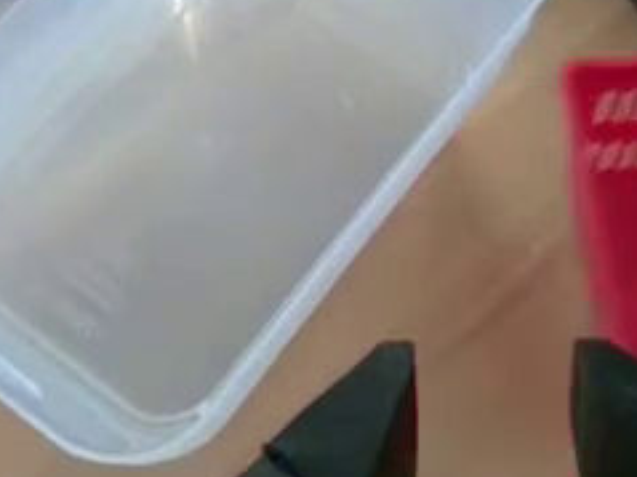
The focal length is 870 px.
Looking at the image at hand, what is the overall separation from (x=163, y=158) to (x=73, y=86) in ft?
0.157

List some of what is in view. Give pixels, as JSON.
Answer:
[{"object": "clear basket", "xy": [142, 94]}]

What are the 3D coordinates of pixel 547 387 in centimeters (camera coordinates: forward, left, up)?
(34.1, -9.3, -6.0)

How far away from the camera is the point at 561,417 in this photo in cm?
33.8

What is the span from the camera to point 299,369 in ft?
1.118

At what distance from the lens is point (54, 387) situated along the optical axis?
1.107 ft

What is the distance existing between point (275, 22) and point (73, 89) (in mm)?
88

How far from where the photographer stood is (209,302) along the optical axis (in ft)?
1.136

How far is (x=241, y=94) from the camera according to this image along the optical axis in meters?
0.367

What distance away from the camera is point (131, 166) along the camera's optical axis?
0.358m

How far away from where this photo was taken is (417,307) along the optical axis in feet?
1.141

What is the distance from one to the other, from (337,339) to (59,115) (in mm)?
144

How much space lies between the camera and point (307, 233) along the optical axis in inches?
13.93

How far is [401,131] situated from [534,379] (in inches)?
4.62

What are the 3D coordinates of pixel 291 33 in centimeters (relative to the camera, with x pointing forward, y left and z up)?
(37.5, 1.0, 8.8)
